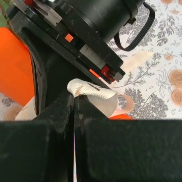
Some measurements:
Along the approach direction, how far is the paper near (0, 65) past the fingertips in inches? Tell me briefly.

Looks like 5.0 inches.

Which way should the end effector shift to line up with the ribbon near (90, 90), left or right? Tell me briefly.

Looks like right.

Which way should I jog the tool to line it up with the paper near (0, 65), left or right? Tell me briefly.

It's left for the paper near (0, 65).

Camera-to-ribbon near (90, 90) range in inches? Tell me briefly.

That's 4.8 inches.

